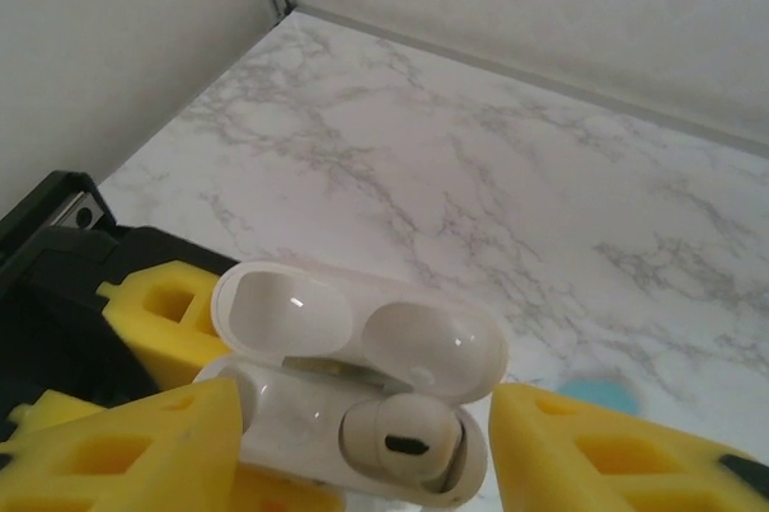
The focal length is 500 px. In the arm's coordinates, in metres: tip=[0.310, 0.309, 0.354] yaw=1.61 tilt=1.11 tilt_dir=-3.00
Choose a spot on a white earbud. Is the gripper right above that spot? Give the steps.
White earbud: pixel (403, 436)
Spot straight below the gripper: (373, 403)
Offset right in the picture ≈ 0.006 m
Offset up in the picture ≈ -0.006 m
Picture right, in the arm's axes = (cos(yaw), sin(yaw)) = (cos(1.61), sin(1.61)) = (-0.039, 0.999)
Picture up, in the arm's axes = (-sin(yaw), cos(yaw)) = (-0.999, -0.039)
Move = offset right × picture right + offset up × picture up = 0.006 × (-0.039, 0.999) + (-0.006) × (-0.999, -0.039) = (0.006, 0.006) m
Goal = tip + move = (0.310, 0.309) + (0.006, 0.006) = (0.316, 0.315) m
Length of the move = √(0.006² + 0.006²) = 0.008 m
Lined up (within 0.02 m)? 0.008 < 0.02, so yes
